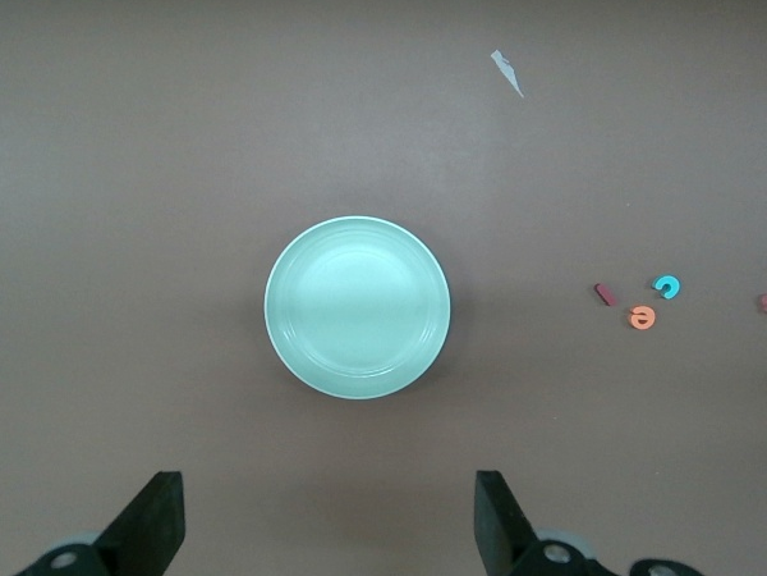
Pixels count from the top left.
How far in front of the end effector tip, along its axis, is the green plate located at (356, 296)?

about 38.2 cm

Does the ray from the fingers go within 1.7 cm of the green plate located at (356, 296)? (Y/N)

N

